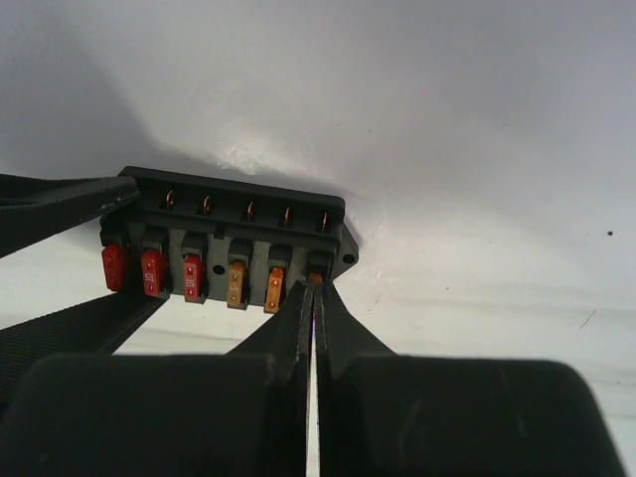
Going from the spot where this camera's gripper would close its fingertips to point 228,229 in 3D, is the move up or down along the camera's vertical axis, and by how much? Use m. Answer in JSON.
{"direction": "up", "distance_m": 0.022}

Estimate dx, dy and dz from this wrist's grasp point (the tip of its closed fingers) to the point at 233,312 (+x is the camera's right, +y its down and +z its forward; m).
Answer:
(-0.042, 0.021, 0.064)

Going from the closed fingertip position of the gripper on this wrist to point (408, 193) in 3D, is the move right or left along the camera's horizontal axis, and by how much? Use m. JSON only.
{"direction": "right", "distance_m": 0.042}

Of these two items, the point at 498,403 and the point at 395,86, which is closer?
the point at 498,403

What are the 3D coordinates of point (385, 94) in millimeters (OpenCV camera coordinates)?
(23, -53, 142)

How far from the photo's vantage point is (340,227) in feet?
0.501

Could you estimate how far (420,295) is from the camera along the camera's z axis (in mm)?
195

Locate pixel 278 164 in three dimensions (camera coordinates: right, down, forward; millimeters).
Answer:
(-17, -31, 160)

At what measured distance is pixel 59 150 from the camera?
164 mm

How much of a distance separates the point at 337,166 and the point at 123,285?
0.316 ft

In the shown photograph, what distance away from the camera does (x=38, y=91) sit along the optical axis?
0.150 metres

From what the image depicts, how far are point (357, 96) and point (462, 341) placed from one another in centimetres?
14.3

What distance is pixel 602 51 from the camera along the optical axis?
128 mm

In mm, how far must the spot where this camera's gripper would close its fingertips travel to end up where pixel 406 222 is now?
55

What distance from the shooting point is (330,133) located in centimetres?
15.1

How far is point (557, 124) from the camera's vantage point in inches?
5.61

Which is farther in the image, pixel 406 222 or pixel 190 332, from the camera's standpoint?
pixel 190 332

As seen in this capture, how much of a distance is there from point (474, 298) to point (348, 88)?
119 mm

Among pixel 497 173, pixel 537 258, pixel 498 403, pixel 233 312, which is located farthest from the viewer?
pixel 233 312

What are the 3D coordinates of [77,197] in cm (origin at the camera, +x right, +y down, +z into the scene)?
(-7.3, -1.3, 11.6)

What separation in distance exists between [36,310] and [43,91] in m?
0.136

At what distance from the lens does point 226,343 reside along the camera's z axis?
228 mm

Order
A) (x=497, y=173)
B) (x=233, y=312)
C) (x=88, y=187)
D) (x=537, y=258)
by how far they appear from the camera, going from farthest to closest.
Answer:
(x=233, y=312) → (x=537, y=258) → (x=497, y=173) → (x=88, y=187)

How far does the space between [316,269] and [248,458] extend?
11.4 cm

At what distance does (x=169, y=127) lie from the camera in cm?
15.5

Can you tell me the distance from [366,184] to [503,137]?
55 millimetres

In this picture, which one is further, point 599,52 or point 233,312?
point 233,312
